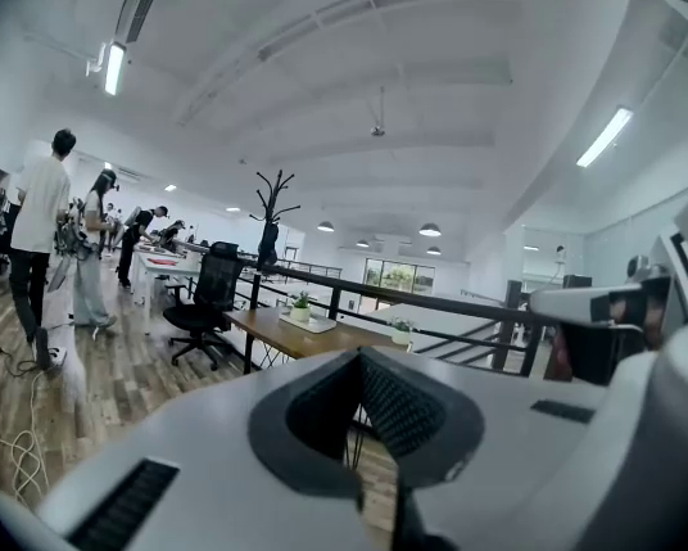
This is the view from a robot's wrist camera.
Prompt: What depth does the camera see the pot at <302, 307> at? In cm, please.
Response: 119.6

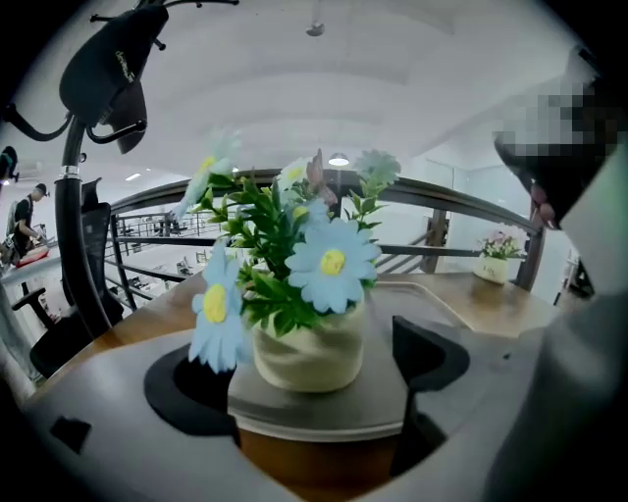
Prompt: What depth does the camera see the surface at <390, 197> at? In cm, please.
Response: 42.1

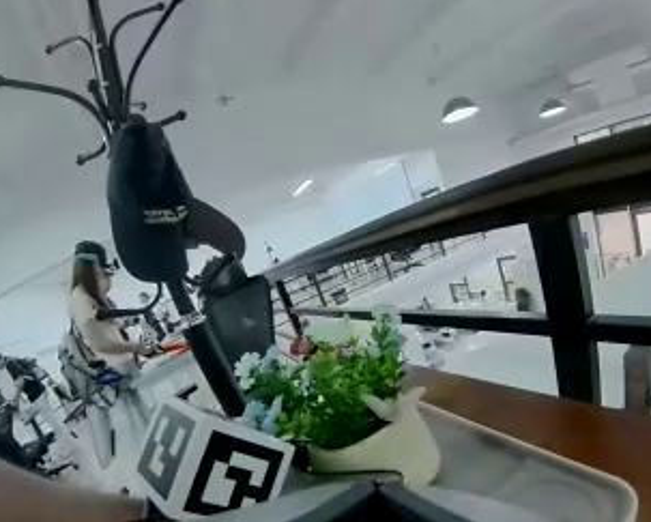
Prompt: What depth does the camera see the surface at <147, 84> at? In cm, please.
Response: 325.0

